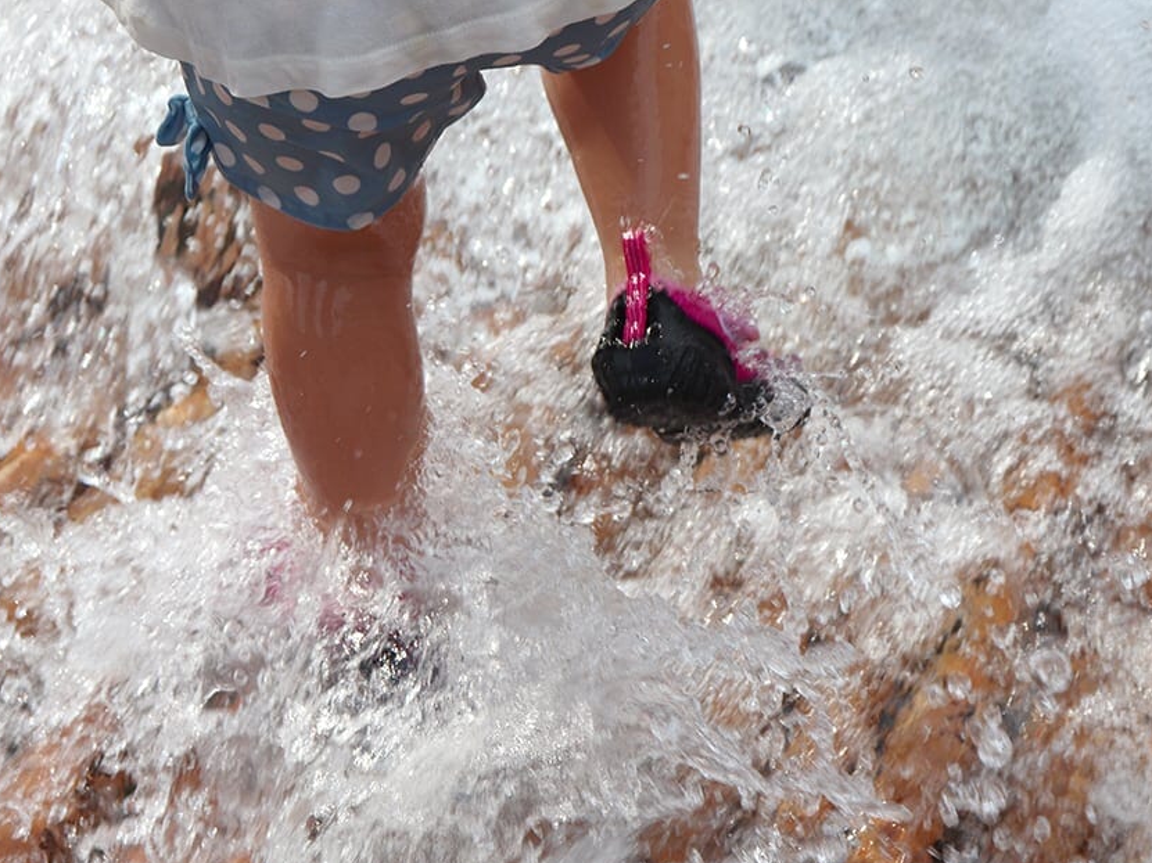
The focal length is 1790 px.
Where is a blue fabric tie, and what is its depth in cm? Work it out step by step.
Location: (187, 140)
Edges: (175, 96), (196, 197)
Size in the image = sqrt((196 - 175)**2 + (197 - 96)**2) = 103 px
Physical size ~ 4.7 cm
Depth = focal length * physical size / size in the image = 1790 * 4.7 / 103 = 81.7 cm
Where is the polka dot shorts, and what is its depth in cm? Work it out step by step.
Location: (352, 129)
Edges: (186, 176), (650, 6)
Size in the image = sqrt((650 - 186)**2 + (176 - 6)**2) = 494 px
Physical size ~ 21.4 cm
Depth = focal length * physical size / size in the image = 1790 * 21.4 / 494 = 77.5 cm
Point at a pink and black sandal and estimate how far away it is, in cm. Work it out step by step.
Location: (677, 358)
Edges: (618, 292), (747, 434)
Size in the image = sqrt((747 - 618)**2 + (434 - 292)**2) = 192 px
Physical size ~ 10.0 cm
Depth = focal length * physical size / size in the image = 1790 * 10.0 / 192 = 93.2 cm
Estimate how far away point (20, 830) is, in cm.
92.2
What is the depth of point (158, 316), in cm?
122.4
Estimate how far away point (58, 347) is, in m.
1.204
